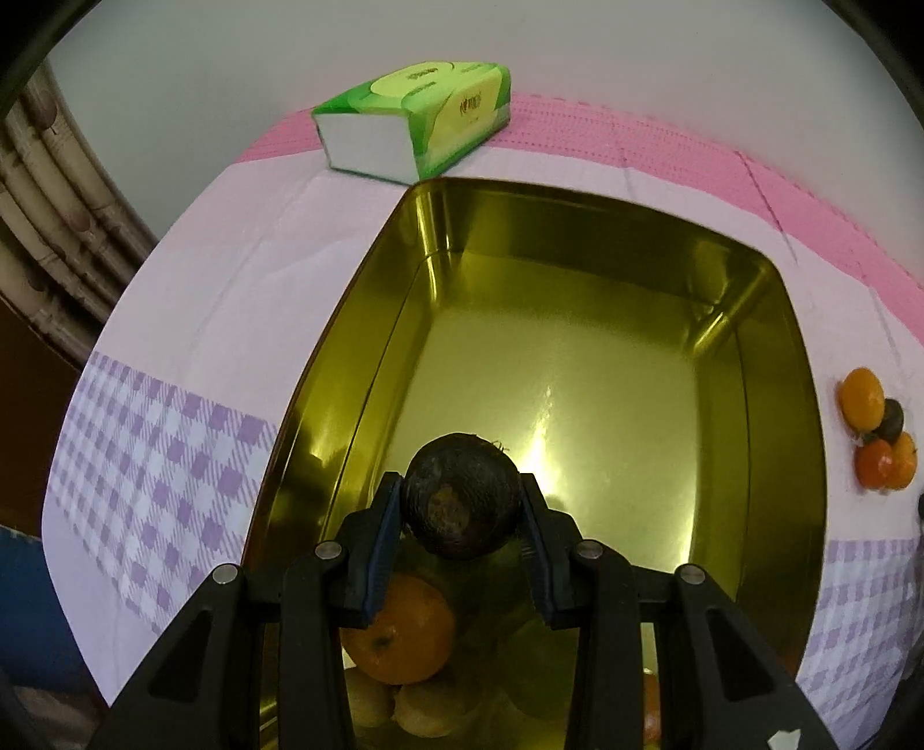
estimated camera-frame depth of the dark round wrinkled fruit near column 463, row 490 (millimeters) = 101
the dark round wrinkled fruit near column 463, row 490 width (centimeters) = 3.7
